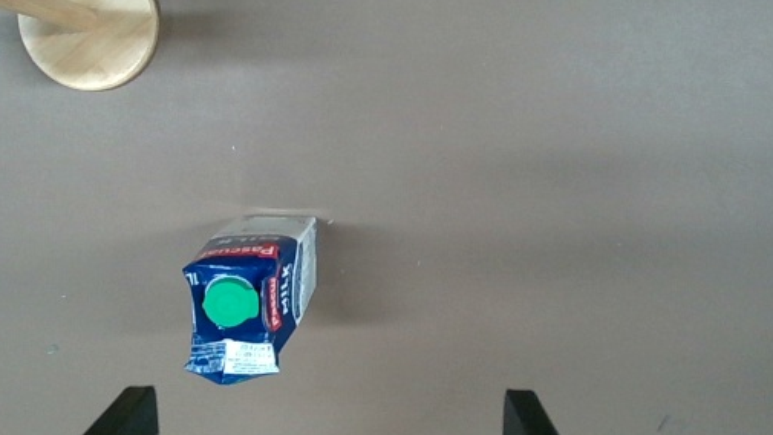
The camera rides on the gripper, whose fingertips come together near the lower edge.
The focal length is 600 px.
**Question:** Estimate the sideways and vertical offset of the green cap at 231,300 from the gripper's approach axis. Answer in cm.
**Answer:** Left by 7.7 cm; down by 2.1 cm

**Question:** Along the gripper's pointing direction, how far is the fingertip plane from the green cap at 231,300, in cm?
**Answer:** 21.6 cm

